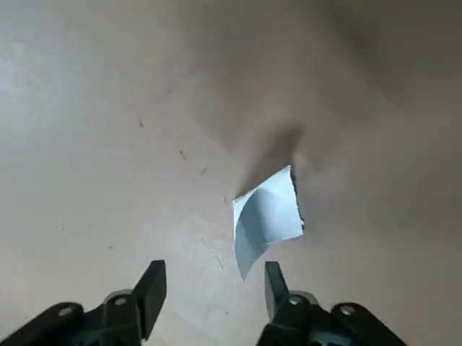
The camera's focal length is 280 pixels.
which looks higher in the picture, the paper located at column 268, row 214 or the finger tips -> The paper located at column 268, row 214.
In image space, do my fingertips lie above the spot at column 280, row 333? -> Yes.
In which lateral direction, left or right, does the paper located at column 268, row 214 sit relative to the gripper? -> Right.
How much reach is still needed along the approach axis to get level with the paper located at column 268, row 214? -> 55 mm.
